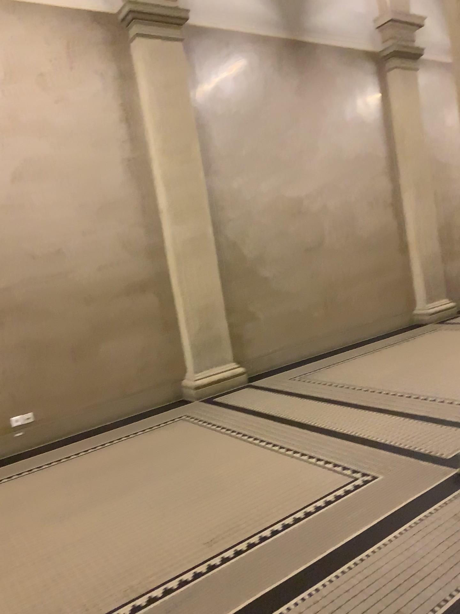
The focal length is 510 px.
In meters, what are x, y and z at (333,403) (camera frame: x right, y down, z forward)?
(0.95, 0.93, 4.65)

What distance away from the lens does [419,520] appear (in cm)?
251

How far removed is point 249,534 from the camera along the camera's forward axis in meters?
2.66

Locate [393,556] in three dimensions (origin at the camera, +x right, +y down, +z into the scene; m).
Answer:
(0.73, 1.14, 2.27)

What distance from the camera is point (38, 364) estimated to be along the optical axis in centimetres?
492

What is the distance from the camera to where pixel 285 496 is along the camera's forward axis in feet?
9.95

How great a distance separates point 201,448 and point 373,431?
135cm

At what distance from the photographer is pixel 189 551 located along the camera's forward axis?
8.46ft

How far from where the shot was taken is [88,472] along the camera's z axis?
156 inches

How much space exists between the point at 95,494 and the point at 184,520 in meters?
0.89

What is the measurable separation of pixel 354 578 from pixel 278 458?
58.6 inches

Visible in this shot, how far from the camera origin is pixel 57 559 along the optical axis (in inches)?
107

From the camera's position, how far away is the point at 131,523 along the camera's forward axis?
3006 millimetres

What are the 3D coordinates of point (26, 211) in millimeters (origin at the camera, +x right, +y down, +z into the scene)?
(-1942, -854, 4891)

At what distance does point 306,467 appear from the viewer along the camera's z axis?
342cm
